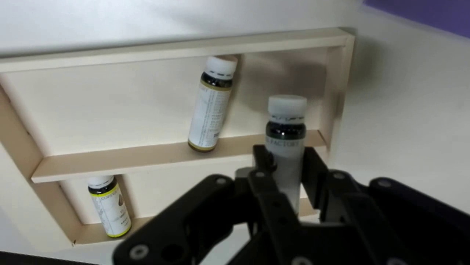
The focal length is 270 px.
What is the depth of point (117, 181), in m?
0.243
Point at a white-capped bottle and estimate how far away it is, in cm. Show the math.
Location: (286, 130)
Edges: (269, 151), (303, 154)
Apparent size = √((303 − 269)² + (154 − 151)²) = 34 px
Physical size ≈ 2.1 cm
Distance from the camera = focal length × physical size ÷ apparent size = 270 × 2.1 ÷ 34 = 16.7 cm
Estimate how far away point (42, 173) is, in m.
0.216
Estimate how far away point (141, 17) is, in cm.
18.2
